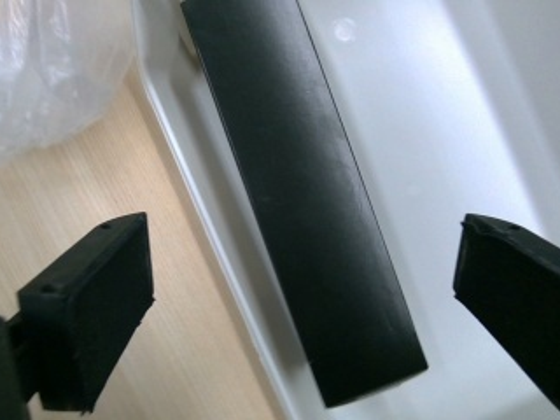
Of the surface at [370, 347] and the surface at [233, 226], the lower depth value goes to the surface at [370, 347].
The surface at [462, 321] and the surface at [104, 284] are 8 inches apart.
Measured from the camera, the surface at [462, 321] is 9 inches away.
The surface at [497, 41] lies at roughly 9 inches from the camera.
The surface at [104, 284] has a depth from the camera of 3 inches.
